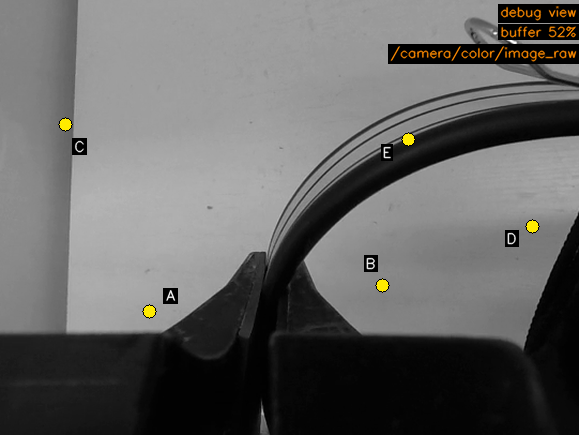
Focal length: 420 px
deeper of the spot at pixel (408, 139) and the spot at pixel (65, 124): The spot at pixel (65, 124)
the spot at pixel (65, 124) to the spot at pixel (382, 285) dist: 51.3 cm
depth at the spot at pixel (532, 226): 30.8 cm
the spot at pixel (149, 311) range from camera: 50.0 cm
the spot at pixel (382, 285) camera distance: 36.3 cm
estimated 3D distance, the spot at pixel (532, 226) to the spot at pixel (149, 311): 41.0 cm
